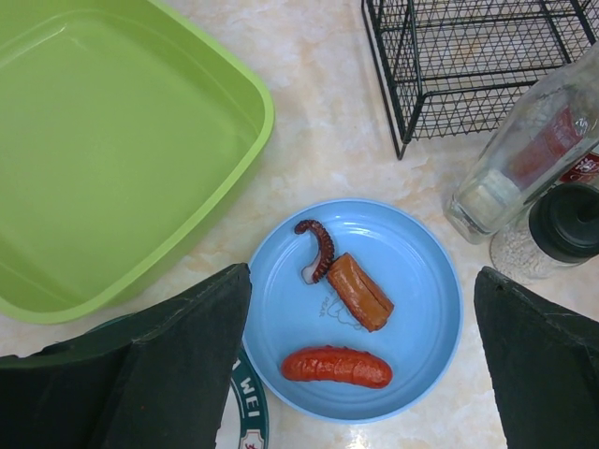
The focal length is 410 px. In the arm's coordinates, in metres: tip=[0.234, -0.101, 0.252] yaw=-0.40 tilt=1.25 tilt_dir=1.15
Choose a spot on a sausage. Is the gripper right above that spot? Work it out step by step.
Sausage: pixel (344, 365)
Where the gripper would land: (344, 342)
Offset right in the picture: about 0.000 m
Offset up in the picture: about -0.021 m
Picture right, in the arm's axes = (cos(yaw), sin(yaw)) = (cos(-0.40), sin(-0.40)) = (0.921, -0.389)
Picture up, in the arm's axes = (-sin(yaw), cos(yaw)) = (0.389, 0.921)
Move = offset right * picture right + offset up * picture up = 0.000 * (0.921, -0.389) + (-0.021) * (0.389, 0.921) = (-0.008, -0.019) m
New position = tip + move = (0.234, -0.101) + (-0.008, -0.019) = (0.226, -0.120) m
Length of the move = sqrt((-0.008)^2 + (-0.019)^2) = 0.021 m
Lined up (within 0.02 m)? 0.021 >= 0.02, so no
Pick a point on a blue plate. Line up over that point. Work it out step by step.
Blue plate: pixel (298, 317)
Where the gripper would land: (344, 342)
Offset right in the picture: about -0.043 m
Offset up in the picture: about 0.022 m
Picture right, in the arm's axes = (cos(yaw), sin(yaw)) = (cos(-0.40), sin(-0.40)) = (0.921, -0.389)
Picture up, in the arm's axes = (-sin(yaw), cos(yaw)) = (0.389, 0.921)
Move = offset right * picture right + offset up * picture up = -0.043 * (0.921, -0.389) + 0.022 * (0.389, 0.921) = (-0.031, 0.037) m
New position = tip + move = (0.234, -0.101) + (-0.031, 0.037) = (0.203, -0.064) m
Length of the move = sqrt((-0.031)^2 + 0.037^2) = 0.048 m
Lined up already (within 0.02 m)? 0.048 >= 0.02, so no
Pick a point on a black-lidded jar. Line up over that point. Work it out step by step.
Black-lidded jar: pixel (562, 231)
Where the gripper would land: (344, 342)
Offset right in the picture: about 0.161 m
Offset up in the picture: about 0.071 m
Picture right, in the arm's axes = (cos(yaw), sin(yaw)) = (cos(-0.40), sin(-0.40)) = (0.921, -0.389)
Picture up, in the arm's axes = (-sin(yaw), cos(yaw)) = (0.389, 0.921)
Move = offset right * picture right + offset up * picture up = 0.161 * (0.921, -0.389) + 0.071 * (0.389, 0.921) = (0.176, 0.003) m
New position = tip + move = (0.234, -0.101) + (0.176, 0.003) = (0.410, -0.098) m
Length of the move = sqrt(0.176^2 + 0.003^2) = 0.176 m
Lined up already (within 0.02 m)? 0.176 >= 0.02, so no
